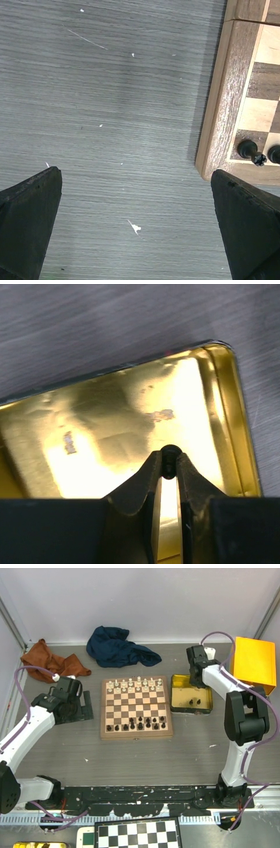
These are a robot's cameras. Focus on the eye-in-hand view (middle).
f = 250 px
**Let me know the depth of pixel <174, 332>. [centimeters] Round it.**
18 centimeters

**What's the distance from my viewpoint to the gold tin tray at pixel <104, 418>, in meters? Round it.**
0.19 meters

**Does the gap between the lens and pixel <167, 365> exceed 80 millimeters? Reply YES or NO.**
YES

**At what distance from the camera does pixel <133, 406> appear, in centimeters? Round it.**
19 centimeters

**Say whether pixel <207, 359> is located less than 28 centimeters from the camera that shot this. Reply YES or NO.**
YES

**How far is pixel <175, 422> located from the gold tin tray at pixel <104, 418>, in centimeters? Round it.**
5 centimeters

